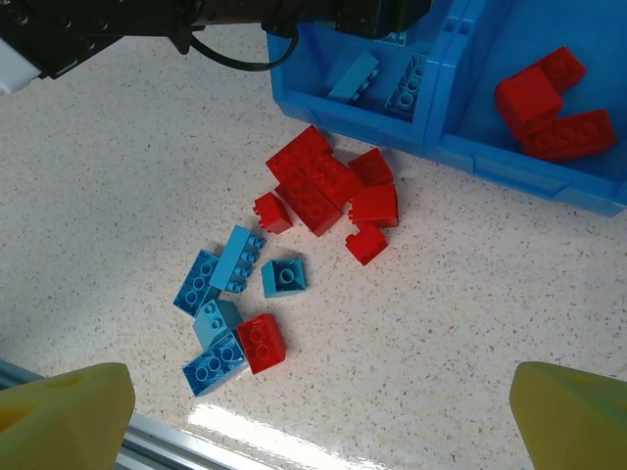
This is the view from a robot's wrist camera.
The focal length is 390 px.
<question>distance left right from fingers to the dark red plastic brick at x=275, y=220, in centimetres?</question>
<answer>Left by 4.0 centimetres</answer>
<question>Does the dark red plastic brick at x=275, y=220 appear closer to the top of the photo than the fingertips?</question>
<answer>Yes</answer>
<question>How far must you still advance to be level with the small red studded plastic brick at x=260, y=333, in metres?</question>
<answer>0.212 metres</answer>
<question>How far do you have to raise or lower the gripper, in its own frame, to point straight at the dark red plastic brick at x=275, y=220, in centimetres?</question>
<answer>Down by 7.5 centimetres</answer>
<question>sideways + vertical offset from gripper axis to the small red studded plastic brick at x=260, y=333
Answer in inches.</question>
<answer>Left by 2.1 inches, down by 6.5 inches</answer>
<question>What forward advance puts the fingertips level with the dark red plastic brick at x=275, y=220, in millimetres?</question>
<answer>269 millimetres</answer>
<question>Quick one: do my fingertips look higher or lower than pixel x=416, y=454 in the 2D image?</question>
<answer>Higher</answer>
